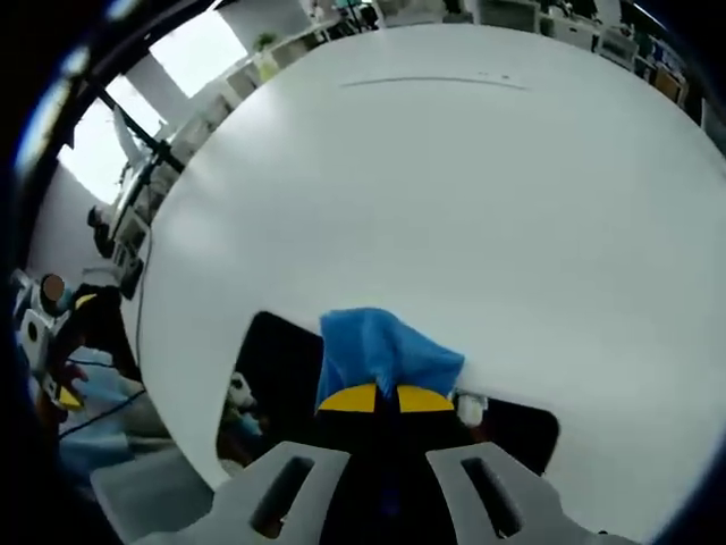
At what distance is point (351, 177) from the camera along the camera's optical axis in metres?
0.206

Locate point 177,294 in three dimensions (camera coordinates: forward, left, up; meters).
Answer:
(0.237, 0.260, -0.023)

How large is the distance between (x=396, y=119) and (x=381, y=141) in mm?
44

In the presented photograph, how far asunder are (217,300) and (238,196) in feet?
0.461

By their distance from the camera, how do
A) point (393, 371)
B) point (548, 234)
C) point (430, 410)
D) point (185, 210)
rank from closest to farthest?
point (430, 410) < point (393, 371) < point (548, 234) < point (185, 210)

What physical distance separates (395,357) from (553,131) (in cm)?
27.1

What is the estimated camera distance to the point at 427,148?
196 millimetres

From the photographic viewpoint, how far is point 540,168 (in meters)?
0.155

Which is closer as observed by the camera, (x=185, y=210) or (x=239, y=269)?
(x=239, y=269)

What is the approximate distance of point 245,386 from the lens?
6.10 inches

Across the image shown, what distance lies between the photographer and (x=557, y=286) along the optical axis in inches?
4.78

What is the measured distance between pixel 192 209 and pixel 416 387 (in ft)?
1.407

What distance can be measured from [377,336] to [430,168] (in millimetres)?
147

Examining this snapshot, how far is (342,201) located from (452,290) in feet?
0.388

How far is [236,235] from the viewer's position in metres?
0.229

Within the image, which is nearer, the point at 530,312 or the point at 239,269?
the point at 530,312

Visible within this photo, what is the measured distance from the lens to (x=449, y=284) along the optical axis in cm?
14.5

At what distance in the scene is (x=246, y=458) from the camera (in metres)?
0.131

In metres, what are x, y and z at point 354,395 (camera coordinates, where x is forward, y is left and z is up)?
(0.093, 0.008, -0.050)

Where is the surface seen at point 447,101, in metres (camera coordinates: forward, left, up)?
(0.220, -0.088, 0.211)

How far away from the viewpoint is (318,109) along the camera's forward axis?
29.6 centimetres

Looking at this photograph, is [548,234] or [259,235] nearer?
[548,234]

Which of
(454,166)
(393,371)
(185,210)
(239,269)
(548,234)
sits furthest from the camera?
(185,210)
